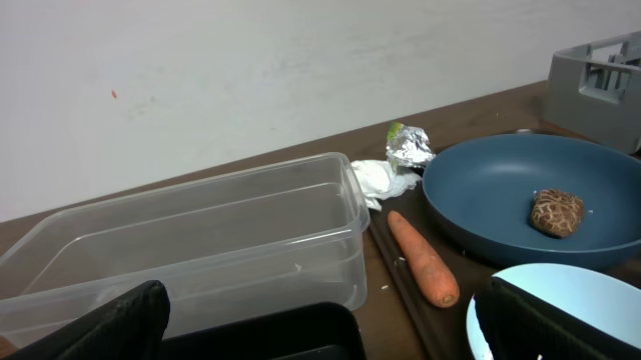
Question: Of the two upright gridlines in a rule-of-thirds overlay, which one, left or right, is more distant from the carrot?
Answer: left

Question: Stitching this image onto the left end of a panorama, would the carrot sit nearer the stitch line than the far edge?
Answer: yes

